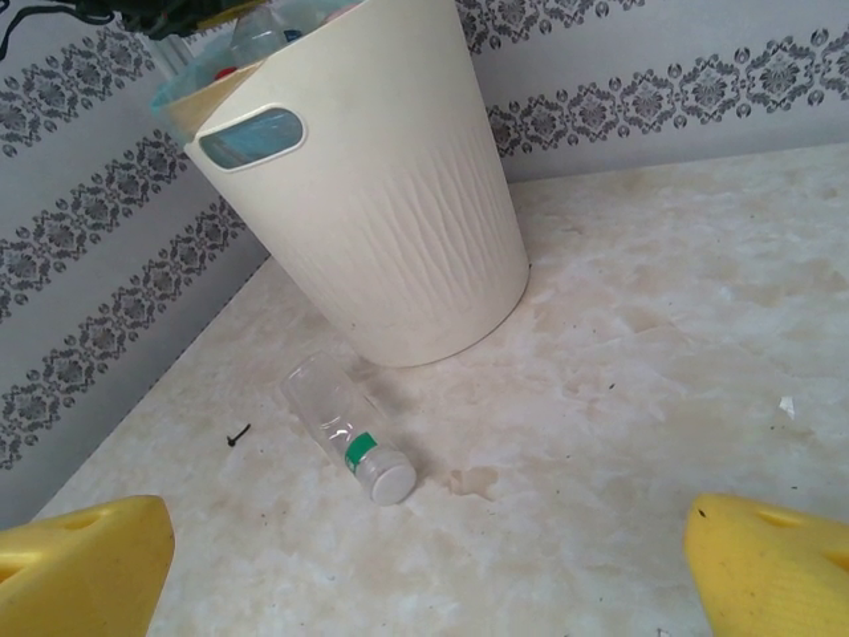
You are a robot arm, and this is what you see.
Q: Determine if the green label is positioned left of the end effector.
A: Yes.
Q: How much more must the gripper move forward for its fingers to be level with the green label? Roughly is fine.
A: 258 mm.
Q: which way to nudge the arm for the bottle at x=340, y=418, left or right
A: Left.
Q: Still short of the bottle at x=340, y=418 after the jaws advance 560 mm straight ahead?
A: No.
